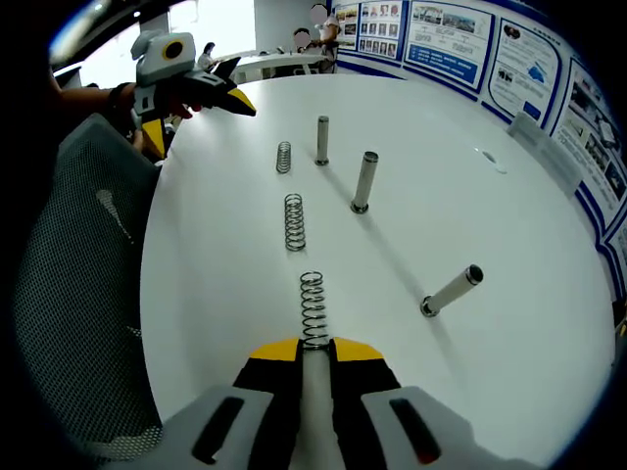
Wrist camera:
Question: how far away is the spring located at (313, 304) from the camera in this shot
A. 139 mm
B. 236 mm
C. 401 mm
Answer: A. 139 mm

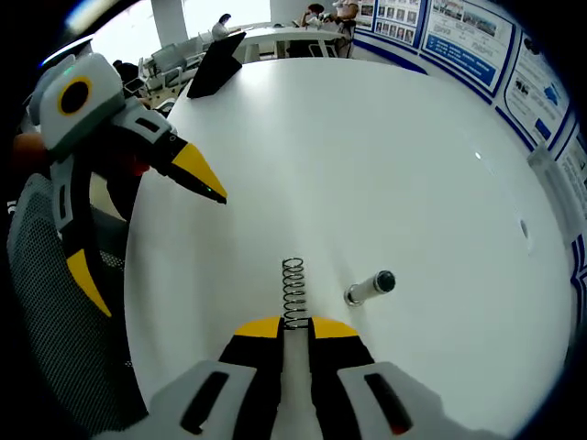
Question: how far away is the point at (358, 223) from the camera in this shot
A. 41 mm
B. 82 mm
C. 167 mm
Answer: C. 167 mm

